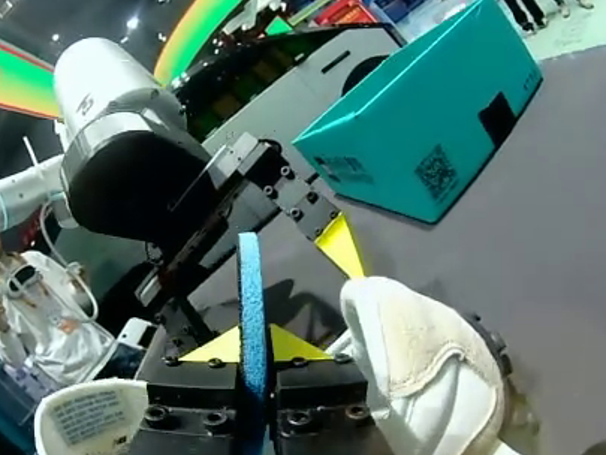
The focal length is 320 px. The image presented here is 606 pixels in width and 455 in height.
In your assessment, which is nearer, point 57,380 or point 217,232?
point 217,232

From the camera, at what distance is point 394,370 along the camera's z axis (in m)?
0.084

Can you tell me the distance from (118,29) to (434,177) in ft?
23.643

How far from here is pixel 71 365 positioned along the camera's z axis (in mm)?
1018

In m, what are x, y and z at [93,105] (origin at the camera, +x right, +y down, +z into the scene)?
(-0.157, -0.093, 0.190)

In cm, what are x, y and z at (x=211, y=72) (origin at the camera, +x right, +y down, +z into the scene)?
(-72.9, -129.2, 233.9)

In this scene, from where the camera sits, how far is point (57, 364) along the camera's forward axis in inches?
38.52

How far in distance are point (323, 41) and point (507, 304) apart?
2.803 meters

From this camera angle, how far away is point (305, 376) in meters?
0.080

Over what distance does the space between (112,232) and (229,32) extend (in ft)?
22.868

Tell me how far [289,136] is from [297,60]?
2.197 feet

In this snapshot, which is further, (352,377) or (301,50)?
(301,50)

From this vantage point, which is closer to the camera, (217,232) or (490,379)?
(490,379)

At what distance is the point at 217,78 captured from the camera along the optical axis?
2411 mm

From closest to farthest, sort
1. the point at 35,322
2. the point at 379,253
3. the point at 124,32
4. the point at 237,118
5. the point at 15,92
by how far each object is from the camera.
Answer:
1. the point at 379,253
2. the point at 35,322
3. the point at 237,118
4. the point at 15,92
5. the point at 124,32

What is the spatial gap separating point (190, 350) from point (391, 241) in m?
0.253

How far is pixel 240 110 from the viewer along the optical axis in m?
2.429

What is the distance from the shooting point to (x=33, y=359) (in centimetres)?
93.3

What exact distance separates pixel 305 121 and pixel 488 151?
7.726 feet

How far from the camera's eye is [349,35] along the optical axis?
8.021ft

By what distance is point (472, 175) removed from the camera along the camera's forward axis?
1.019 feet

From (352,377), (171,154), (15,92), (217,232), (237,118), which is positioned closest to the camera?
(352,377)

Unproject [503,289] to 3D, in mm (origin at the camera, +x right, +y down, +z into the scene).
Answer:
(140, 44, 185)
